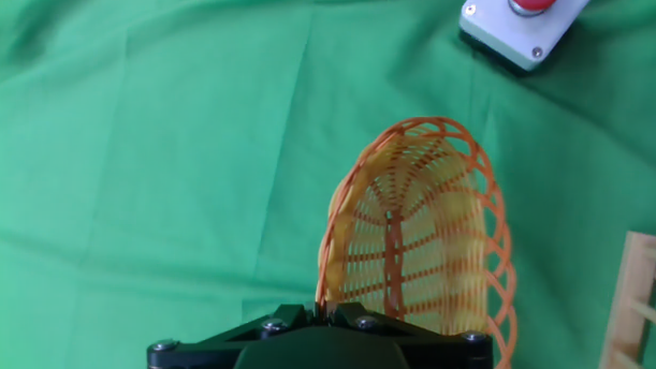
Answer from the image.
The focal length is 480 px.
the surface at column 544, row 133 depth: 42 centimetres
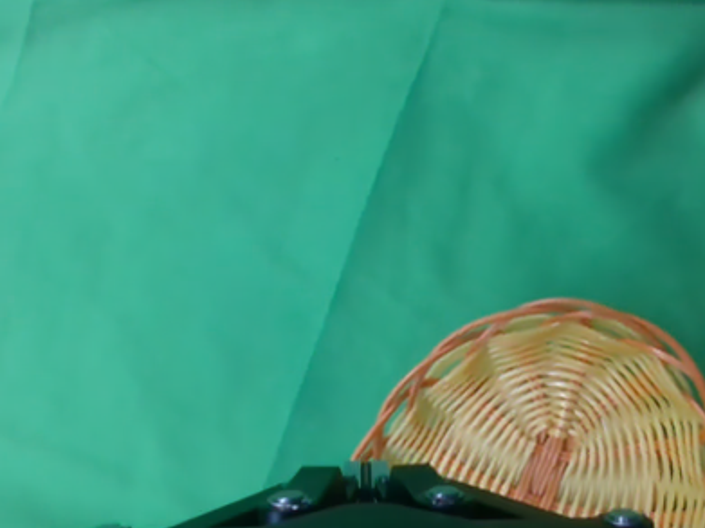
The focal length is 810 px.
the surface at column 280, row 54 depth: 37 centimetres
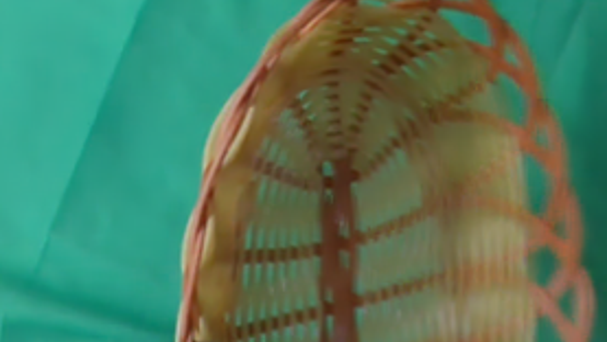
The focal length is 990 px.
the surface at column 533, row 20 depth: 43 centimetres
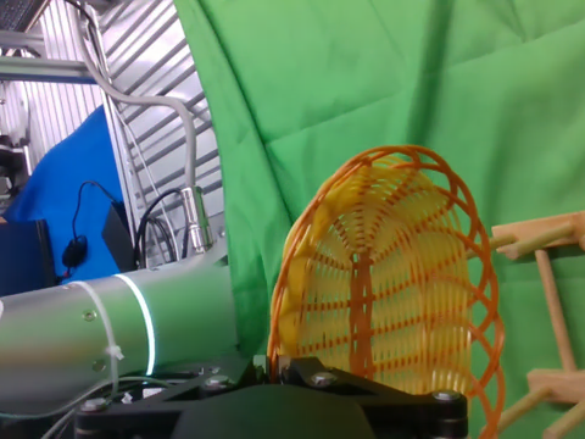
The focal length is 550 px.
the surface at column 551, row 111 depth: 41 centimetres
